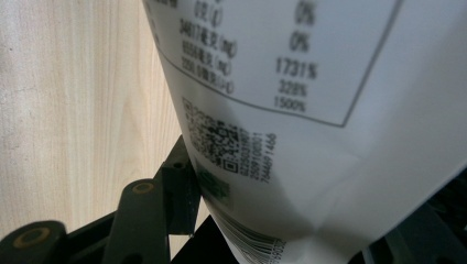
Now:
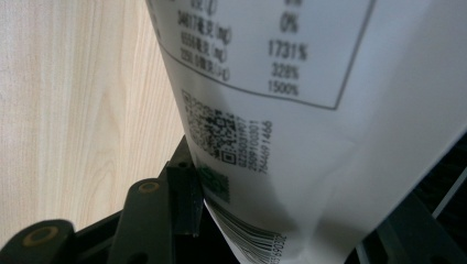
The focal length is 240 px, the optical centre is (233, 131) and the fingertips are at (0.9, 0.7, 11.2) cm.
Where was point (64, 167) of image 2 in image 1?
[93, 178]
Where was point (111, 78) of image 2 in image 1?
[131, 88]
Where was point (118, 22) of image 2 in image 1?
[133, 31]
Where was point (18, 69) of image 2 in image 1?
[43, 86]
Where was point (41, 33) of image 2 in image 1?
[62, 49]
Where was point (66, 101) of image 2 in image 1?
[90, 114]
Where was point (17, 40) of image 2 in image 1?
[40, 58]
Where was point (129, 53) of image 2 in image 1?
[146, 61]
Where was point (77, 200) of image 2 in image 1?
[108, 210]
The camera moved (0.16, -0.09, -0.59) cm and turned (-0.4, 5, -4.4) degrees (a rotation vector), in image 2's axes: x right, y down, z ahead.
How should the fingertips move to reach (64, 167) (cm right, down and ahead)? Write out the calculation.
Same point in image 1: (93, 178)
Lens distortion: small
Corrected for the turn = (93, 178) rotated by (0.4, -5, 4.4) degrees = (60, 167)
Disparity in x = 60 - 64 = -4 px, too small to triangulate
Depth by eye ≈ 19.3 cm
Right of the camera = (x - centre x) * depth / focal length = (64 - 233) * 19.3 / 240 = -13.6 cm
Down from the camera = (y - centre y) * depth / focal length = (167 - 131) * 19.3 / 240 = 2.9 cm
Offset = (right, down, depth) - fingertips = (-13.6, 2.9, 19.3) - (0.9, 0.7, 11.2) = (-14.5, 2.2, 8.1) cm
Between the fingers? no
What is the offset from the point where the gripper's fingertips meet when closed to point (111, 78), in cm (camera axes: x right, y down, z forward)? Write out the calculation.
Same point in image 1: (131, 88)
Lens distortion: small
Corrected for the turn = (131, 88) rotated by (0.4, -5, 4.4) degrees = (109, 76)
Disparity in x = 109 - 111 = -2 px, too small to triangulate
Depth by eye ≈ 20.4 cm
Right of the camera = (x - centre x) * depth / focal length = (111 - 233) * 20.4 / 240 = -10.4 cm
Down from the camera = (y - centre y) * depth / focal length = (78 - 131) * 20.4 / 240 = -4.5 cm
Offset = (right, down, depth) - fingertips = (-10.4, -4.5, 20.4) - (0.9, 0.7, 11.2) = (-11.3, -5.2, 9.2) cm
Between the fingers? no
